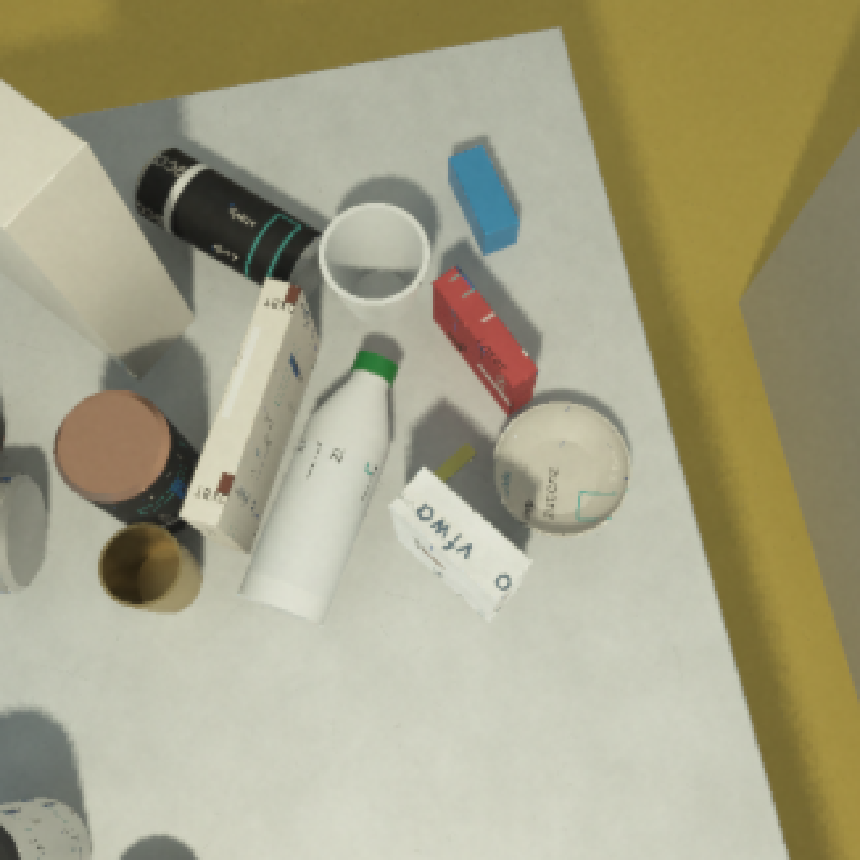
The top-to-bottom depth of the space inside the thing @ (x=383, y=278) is 7.2cm.
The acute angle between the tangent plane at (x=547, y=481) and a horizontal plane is 0°.
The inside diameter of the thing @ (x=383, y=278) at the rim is 6.3cm.
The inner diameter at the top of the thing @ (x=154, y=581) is 4.6cm.
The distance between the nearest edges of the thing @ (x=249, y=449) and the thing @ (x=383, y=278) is 2.0cm.
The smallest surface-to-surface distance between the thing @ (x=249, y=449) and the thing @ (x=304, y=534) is 0.9cm.
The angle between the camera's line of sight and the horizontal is 75°.
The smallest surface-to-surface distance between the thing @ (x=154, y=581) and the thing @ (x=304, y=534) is 2.9cm.
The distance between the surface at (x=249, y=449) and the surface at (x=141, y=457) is 6.3cm.
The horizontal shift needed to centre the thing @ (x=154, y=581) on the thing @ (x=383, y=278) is 24.0cm.
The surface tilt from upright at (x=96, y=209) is 0°.
